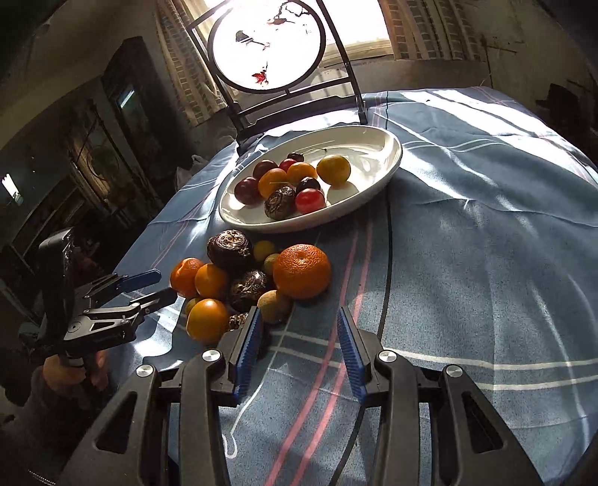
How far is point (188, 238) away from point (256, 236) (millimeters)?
Somewhere around 157 millimeters.
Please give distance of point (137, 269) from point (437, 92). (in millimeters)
895 millimeters
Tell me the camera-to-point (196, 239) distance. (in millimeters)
Its depth is about 324 millimeters.
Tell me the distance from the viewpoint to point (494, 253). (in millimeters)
I'd estimate 135 millimeters.
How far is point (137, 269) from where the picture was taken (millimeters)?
The depth is 355 millimeters.
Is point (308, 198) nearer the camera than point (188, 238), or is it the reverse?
Point (308, 198) is in front.
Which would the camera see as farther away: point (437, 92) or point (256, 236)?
Point (437, 92) is the farther one.
